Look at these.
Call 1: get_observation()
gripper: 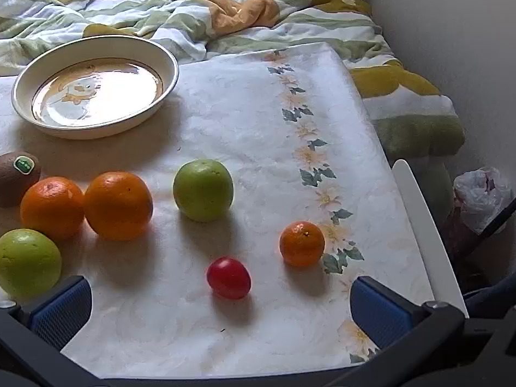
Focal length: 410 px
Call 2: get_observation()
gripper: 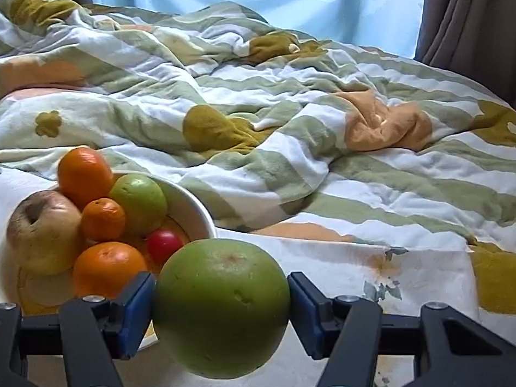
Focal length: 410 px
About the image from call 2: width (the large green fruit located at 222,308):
42 mm
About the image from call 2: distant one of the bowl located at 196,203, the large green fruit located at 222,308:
the bowl
